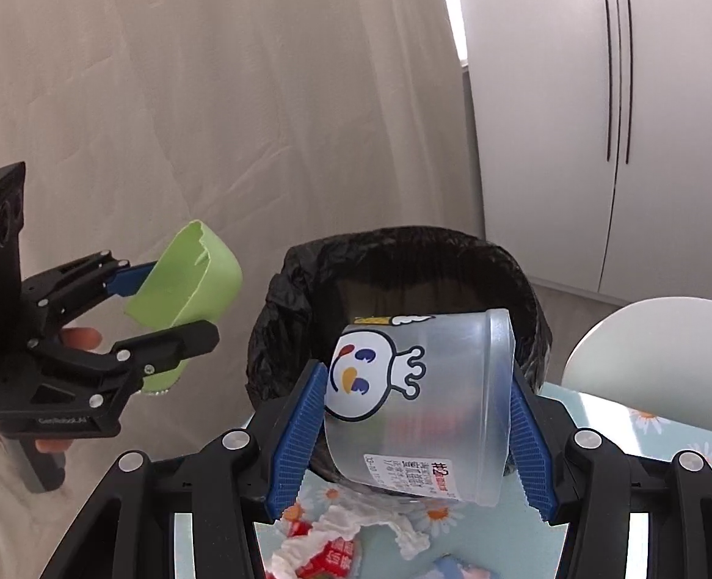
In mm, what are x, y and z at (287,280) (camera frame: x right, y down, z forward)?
(-66, -8, 355)

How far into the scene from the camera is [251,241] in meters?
0.668

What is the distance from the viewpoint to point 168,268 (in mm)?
210

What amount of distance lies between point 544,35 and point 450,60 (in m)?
0.308

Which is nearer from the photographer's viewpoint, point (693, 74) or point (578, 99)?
point (693, 74)

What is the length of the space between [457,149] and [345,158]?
540 mm

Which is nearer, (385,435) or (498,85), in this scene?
(385,435)

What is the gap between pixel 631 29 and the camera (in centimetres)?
61.6

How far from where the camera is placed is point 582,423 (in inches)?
13.39

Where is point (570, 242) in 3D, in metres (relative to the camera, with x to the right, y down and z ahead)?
(0.789, -0.170, 1.225)

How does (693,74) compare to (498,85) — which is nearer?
(693,74)

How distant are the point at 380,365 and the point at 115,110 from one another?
54.2 centimetres

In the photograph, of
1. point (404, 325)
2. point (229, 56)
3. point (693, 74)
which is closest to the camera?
point (404, 325)

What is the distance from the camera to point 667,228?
0.904m

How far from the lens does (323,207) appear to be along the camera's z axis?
2.545 feet

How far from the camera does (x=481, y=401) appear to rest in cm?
9.7

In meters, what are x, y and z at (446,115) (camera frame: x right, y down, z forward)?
(0.263, -0.531, 1.034)

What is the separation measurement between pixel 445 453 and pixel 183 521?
17.95 inches

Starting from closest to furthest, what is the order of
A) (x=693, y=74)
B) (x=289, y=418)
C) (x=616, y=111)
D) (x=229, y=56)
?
1. (x=289, y=418)
2. (x=229, y=56)
3. (x=693, y=74)
4. (x=616, y=111)

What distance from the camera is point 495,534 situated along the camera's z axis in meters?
0.290

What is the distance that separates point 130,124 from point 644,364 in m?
0.771

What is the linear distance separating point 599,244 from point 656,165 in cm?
38.5

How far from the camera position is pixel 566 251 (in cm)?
125.8
